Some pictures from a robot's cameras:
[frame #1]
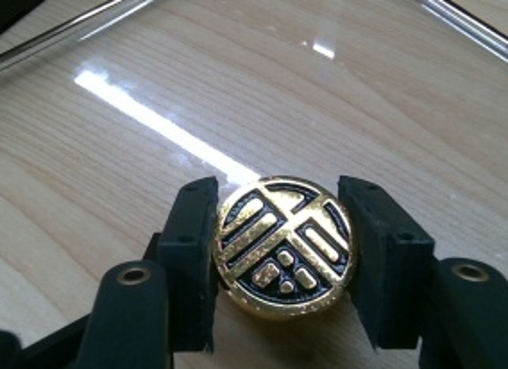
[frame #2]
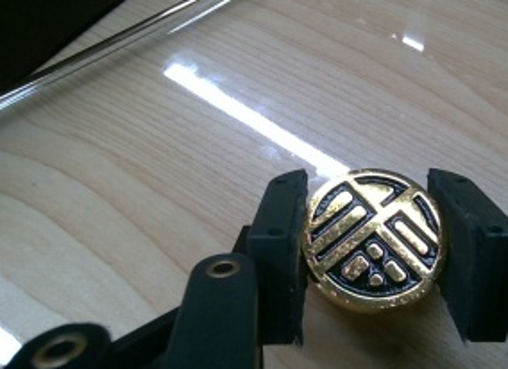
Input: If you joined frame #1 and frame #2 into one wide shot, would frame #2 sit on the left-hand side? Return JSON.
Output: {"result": "yes"}
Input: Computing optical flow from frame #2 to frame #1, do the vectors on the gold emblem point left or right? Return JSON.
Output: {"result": "left"}
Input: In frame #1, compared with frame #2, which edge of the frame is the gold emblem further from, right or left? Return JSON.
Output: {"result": "right"}
